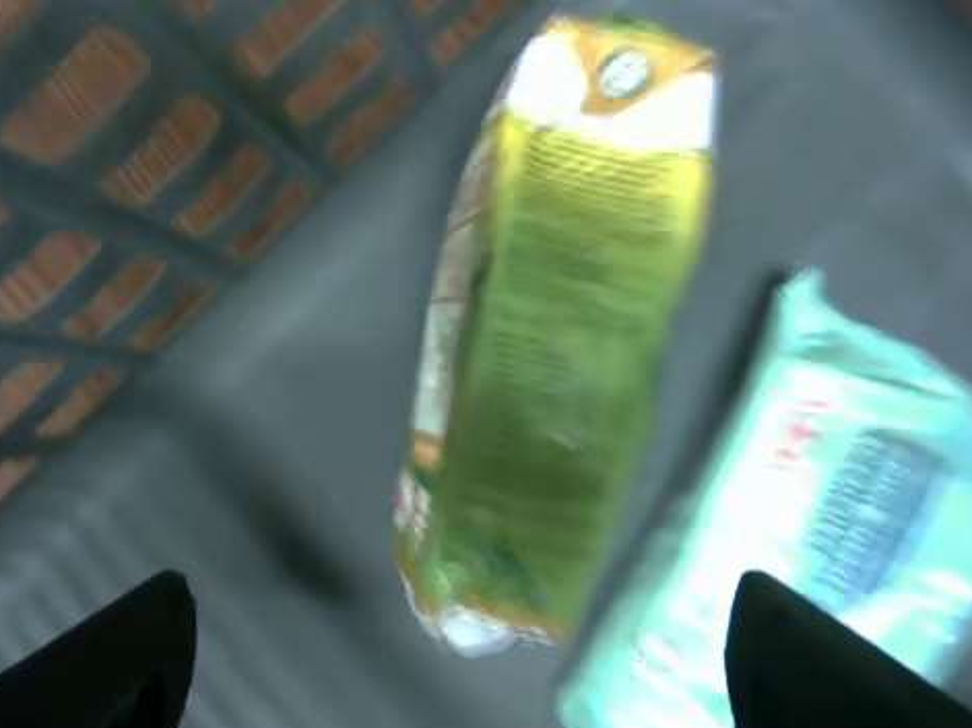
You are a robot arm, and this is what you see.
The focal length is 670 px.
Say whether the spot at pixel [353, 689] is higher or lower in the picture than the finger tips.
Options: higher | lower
lower

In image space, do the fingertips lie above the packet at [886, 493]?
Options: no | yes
no

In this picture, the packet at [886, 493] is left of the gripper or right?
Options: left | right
right

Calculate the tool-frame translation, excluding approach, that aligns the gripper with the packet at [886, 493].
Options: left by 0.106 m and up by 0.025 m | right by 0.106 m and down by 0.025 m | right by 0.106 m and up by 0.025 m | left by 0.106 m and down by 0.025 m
right by 0.106 m and down by 0.025 m

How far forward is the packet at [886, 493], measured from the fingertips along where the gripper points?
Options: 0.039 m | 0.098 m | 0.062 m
0.062 m

